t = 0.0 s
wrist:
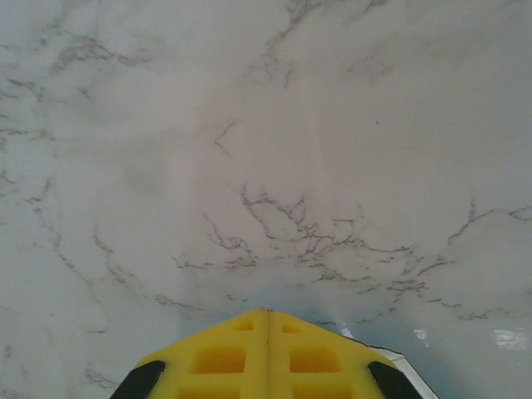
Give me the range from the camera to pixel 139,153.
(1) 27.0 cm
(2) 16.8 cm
(2)

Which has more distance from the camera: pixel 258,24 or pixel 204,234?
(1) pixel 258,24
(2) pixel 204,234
(2)

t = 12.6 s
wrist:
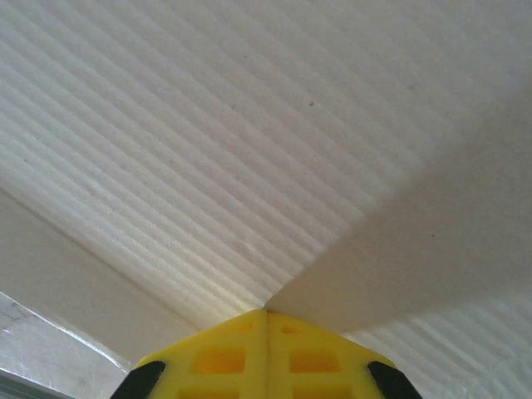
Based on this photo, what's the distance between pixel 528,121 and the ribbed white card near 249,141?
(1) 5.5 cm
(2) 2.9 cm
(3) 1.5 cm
(1)

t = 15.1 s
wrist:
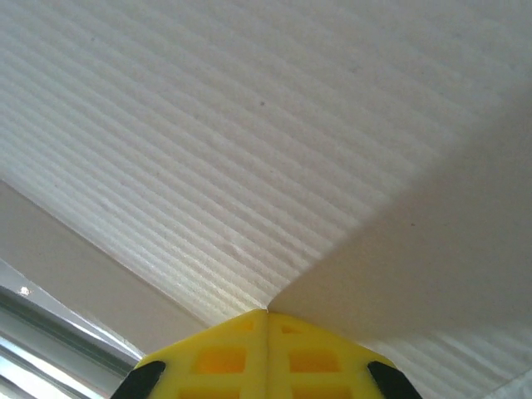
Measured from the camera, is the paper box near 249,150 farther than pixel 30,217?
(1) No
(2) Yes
(1)

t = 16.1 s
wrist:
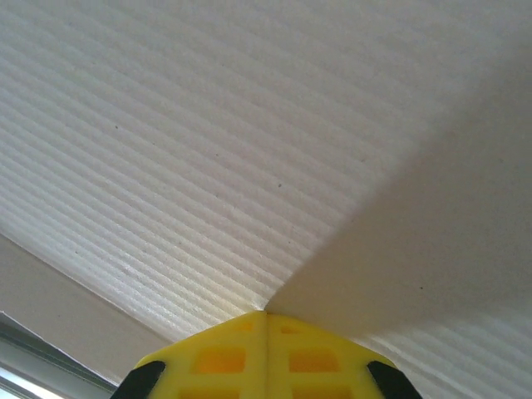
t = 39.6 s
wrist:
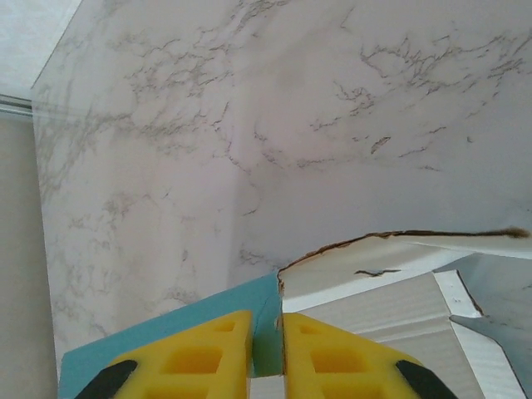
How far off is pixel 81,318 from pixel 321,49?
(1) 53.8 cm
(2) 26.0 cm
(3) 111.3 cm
(1)

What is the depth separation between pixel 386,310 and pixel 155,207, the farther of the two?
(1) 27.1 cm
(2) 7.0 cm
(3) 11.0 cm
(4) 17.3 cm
(4)

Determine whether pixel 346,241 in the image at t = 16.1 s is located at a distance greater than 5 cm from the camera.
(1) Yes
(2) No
(1)

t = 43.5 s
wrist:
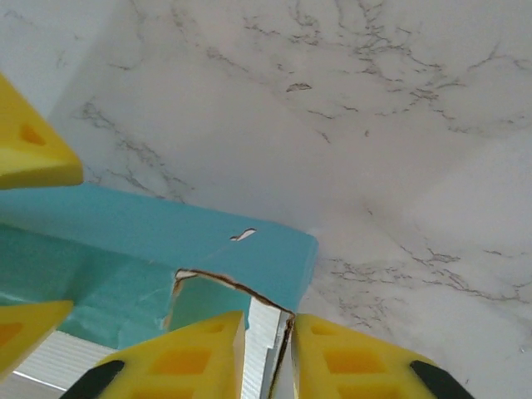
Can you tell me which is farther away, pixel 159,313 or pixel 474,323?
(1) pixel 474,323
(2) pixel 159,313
(1)

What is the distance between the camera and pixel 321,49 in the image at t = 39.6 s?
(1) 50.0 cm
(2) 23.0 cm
(2)

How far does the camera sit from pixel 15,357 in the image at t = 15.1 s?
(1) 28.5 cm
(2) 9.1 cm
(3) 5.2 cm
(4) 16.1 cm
(4)

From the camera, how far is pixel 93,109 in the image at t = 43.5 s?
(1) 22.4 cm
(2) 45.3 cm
(1)

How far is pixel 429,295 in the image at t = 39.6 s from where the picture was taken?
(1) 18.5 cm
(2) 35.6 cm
(1)

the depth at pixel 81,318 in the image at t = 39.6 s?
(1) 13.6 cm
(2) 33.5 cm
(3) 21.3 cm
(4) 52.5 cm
(4)

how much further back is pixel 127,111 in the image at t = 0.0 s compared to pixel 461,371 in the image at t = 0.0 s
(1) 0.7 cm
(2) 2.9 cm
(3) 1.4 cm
(2)

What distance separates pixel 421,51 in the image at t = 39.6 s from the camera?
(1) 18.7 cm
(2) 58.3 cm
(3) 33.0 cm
(1)

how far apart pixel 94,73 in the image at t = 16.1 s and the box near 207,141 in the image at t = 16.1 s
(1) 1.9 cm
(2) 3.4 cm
(2)

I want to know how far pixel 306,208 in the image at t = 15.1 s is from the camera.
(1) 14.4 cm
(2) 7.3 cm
(2)

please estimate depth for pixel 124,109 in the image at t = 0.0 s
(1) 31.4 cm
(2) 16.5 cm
(2)

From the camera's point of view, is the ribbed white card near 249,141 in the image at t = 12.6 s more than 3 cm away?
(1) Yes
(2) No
(1)

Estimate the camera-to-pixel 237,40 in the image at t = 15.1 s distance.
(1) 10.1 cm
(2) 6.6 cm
(2)

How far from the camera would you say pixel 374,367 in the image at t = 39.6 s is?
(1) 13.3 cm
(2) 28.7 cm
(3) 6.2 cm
(3)

